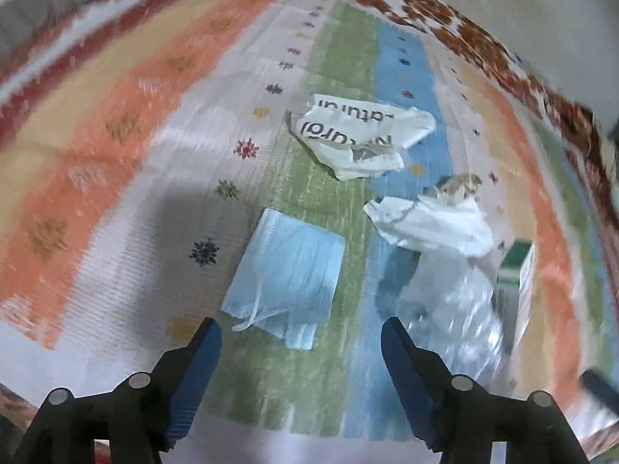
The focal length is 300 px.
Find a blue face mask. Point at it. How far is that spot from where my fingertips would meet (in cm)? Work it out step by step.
Where the fingertips would meet: at (300, 328), depth ≈ 13.1 cm
Blue face mask: at (287, 276), depth ≈ 21.0 cm
Ahead = object depth - fingertip depth = 21.0 - 13.1 = 7.9 cm
Right of the fingertips ≈ -0.9 cm
Down from the fingertips ≈ -1.6 cm
Straight-line distance = √(ahead² + right² + down²) = √(7.9² + (-0.9)² + (-1.6)²) = 8.1 cm
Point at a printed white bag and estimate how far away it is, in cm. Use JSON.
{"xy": [357, 135], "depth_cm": 25.3}
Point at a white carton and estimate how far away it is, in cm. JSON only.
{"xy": [516, 279], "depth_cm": 20.9}
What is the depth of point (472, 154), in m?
0.39
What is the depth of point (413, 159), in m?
0.34
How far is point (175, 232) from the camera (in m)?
0.22
